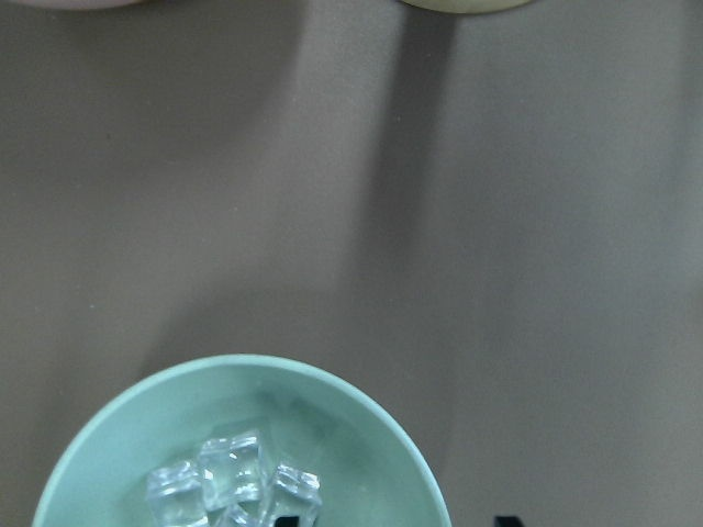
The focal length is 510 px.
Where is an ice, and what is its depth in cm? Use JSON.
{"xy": [174, 489], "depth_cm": 19.6}
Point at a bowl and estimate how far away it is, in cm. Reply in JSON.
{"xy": [327, 428], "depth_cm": 20.7}
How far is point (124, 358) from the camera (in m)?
0.22
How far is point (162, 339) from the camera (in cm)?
22.0
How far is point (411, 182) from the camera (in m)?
0.23
